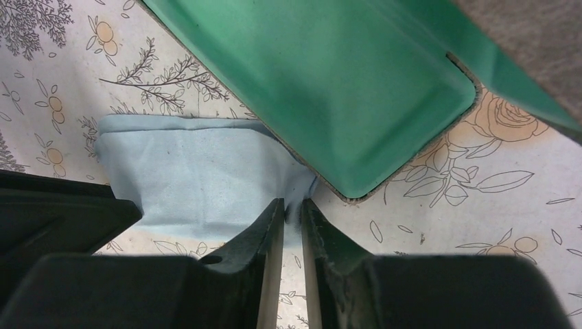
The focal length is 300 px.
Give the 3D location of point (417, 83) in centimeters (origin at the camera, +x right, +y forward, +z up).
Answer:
(4.9, 11.8, 3.4)

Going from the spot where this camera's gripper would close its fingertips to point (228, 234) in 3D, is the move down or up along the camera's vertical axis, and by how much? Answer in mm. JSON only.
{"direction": "down", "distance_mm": 20}

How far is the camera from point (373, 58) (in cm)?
11.9

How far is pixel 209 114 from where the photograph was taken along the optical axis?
15.0 cm

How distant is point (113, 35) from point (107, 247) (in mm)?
144

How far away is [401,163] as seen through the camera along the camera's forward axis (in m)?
0.116

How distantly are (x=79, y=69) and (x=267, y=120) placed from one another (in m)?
0.118

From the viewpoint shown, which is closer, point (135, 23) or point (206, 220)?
point (135, 23)

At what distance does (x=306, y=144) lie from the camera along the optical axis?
0.130m

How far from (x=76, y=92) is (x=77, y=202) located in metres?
0.069

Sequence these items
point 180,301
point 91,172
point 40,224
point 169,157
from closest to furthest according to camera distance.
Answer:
point 180,301 → point 40,224 → point 169,157 → point 91,172

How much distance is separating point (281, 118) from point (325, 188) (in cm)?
4.1

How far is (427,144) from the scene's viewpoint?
0.365 feet

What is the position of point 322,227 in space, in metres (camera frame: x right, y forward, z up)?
(0.010, 0.102, -0.021)

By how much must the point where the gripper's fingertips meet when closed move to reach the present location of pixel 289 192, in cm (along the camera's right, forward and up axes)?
(-0.1, 0.1, 0.6)

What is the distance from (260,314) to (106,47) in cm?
15.8

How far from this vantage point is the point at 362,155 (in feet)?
0.436

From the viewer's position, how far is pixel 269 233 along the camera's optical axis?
9.7cm

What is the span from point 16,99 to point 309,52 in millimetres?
190

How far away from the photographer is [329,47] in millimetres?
123

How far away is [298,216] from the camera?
0.154 m

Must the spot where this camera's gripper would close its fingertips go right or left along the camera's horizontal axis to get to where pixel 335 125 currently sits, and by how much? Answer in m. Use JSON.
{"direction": "right", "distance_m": 0.019}

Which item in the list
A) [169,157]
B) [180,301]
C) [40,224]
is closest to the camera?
[180,301]

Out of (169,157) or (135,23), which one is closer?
(135,23)

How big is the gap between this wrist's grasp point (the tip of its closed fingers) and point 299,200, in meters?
0.004

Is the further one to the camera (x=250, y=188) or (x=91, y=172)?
(x=91, y=172)

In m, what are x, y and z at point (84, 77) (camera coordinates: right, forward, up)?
(-0.117, 0.164, 0.050)
